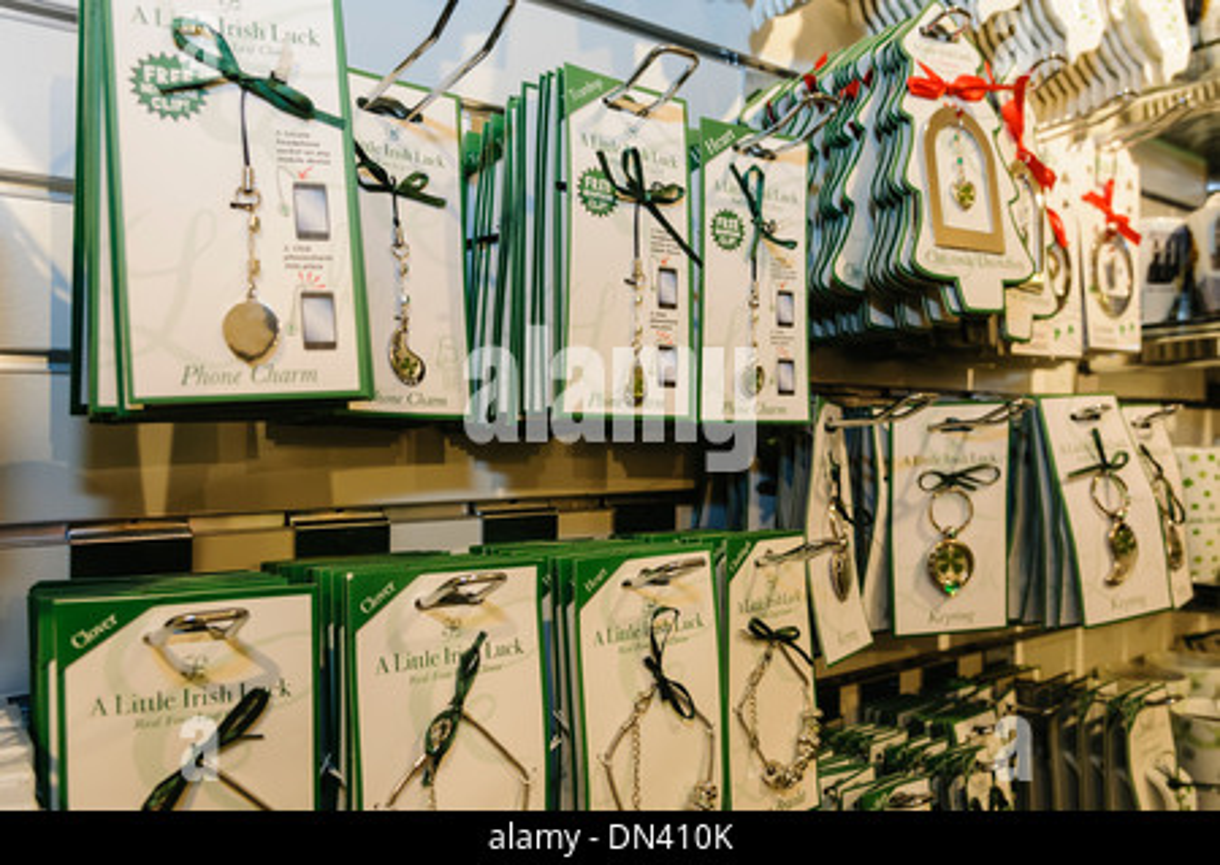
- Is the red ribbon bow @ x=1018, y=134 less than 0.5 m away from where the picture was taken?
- no
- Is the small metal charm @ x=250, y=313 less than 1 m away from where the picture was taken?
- yes
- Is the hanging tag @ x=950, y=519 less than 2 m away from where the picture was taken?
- yes
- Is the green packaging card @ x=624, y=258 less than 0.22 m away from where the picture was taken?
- no
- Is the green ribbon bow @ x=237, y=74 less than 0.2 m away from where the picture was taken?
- no
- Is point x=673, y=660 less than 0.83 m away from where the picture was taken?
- yes
